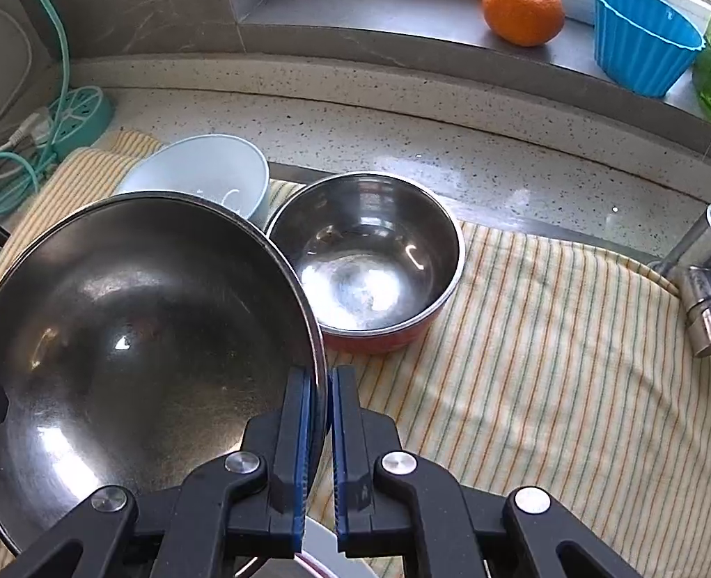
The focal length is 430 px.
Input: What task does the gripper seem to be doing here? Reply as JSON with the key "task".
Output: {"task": "gripping the rim of a large metal bowl to move it"}
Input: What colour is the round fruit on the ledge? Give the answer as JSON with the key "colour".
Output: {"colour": "orange"}
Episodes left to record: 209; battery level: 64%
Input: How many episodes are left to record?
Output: There are 209 episodes left to record.
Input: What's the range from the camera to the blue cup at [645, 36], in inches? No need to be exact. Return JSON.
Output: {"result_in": 9}
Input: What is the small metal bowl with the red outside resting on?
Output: It is resting on a striped cloth.
